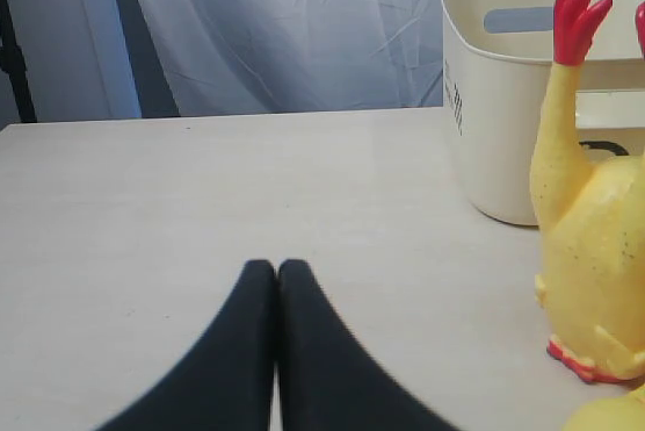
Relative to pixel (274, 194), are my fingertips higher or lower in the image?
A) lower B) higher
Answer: A)
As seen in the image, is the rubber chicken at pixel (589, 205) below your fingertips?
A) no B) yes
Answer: A)
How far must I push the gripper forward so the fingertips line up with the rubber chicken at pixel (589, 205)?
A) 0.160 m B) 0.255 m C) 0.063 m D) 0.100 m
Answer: A)
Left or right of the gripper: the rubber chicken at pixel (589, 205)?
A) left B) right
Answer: B)
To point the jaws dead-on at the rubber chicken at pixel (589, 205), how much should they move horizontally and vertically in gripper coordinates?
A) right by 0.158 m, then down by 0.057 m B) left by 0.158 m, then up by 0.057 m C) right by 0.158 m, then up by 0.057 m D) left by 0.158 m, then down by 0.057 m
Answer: A)
